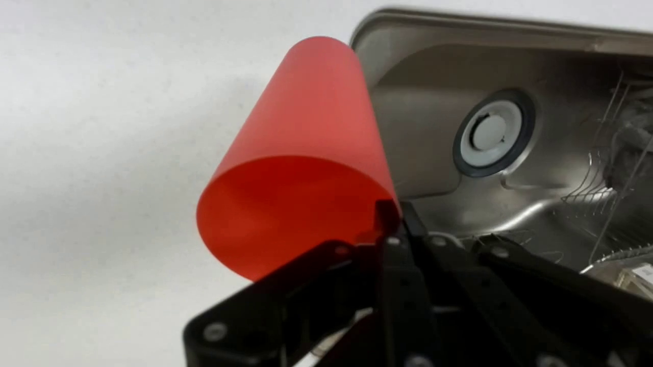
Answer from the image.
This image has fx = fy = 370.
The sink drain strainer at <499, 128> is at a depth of 29.6 in.
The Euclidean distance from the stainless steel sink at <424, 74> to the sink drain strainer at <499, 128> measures 10.0 in.
